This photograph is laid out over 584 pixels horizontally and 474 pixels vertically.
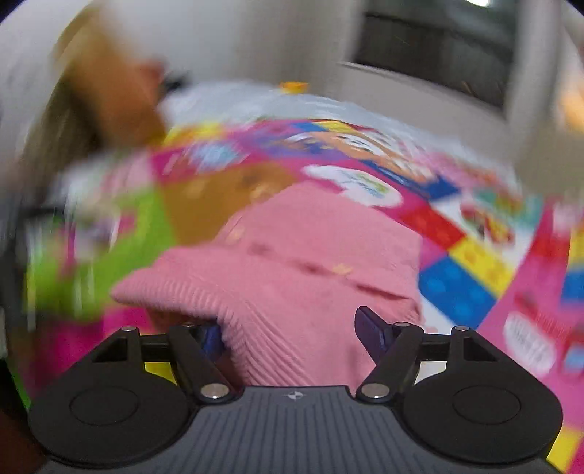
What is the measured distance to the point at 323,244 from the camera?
0.824ft

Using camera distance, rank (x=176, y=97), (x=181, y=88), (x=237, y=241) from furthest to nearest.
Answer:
(x=181, y=88)
(x=176, y=97)
(x=237, y=241)

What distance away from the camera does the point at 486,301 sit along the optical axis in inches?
10.77

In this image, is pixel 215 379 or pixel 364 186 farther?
pixel 364 186

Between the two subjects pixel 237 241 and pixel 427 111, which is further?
pixel 427 111

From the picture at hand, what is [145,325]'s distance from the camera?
0.190m

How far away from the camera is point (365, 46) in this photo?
1881mm

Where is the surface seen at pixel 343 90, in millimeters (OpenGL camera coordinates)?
(419, 1415, -2108)

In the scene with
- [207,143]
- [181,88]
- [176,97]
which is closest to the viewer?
[207,143]

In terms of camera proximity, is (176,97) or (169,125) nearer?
(169,125)

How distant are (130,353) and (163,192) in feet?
1.043

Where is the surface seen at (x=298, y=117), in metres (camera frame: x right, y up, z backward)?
(0.007, 0.426, -0.812)

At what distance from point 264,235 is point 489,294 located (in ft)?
0.957

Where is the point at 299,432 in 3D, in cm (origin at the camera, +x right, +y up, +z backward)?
(0.0, -3.6, -4.4)

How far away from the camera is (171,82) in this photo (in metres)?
1.088

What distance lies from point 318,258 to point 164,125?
489 mm

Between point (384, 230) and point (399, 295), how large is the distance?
3.67 inches

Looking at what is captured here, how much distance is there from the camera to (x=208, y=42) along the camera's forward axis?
1432 mm

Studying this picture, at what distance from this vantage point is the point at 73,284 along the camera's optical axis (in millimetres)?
199

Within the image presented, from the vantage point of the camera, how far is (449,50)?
149.7 cm

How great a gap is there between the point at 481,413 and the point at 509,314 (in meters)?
0.320

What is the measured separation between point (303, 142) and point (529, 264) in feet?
1.768

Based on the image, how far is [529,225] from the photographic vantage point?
0.465 meters
